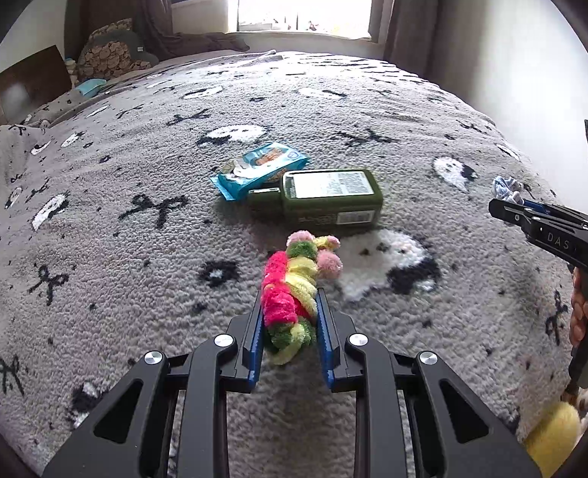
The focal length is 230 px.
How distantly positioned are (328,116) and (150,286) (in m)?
0.33

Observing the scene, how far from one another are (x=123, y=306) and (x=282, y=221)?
0.14 m

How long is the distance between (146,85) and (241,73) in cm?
37.7

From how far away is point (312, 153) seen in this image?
256 mm

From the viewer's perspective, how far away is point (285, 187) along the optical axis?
17.5cm

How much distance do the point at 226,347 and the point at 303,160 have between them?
0.19m

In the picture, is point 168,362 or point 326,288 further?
point 326,288

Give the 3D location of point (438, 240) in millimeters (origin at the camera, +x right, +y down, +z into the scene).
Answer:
(133, 1, 185)

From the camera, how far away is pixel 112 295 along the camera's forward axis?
13.9 centimetres

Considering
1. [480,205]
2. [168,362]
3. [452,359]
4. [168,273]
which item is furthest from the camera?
[480,205]

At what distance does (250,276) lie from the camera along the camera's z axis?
15.7cm

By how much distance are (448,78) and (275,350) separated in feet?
6.31

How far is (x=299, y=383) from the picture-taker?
4.48 inches

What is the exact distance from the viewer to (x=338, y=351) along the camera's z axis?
75 mm

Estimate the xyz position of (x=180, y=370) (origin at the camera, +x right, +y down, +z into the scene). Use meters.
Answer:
(-0.039, 0.045, 0.064)

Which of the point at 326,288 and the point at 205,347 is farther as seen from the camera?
the point at 326,288

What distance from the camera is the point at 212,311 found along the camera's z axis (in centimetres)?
13.9

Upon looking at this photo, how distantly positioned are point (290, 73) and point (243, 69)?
157mm

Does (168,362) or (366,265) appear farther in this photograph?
(366,265)

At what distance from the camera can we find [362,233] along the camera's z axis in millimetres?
186

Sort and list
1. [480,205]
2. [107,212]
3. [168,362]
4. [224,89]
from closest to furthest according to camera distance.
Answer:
[168,362]
[107,212]
[480,205]
[224,89]

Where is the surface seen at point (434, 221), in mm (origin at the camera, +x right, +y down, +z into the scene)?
(138, -16, 199)

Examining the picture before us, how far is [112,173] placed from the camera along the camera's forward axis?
240 millimetres
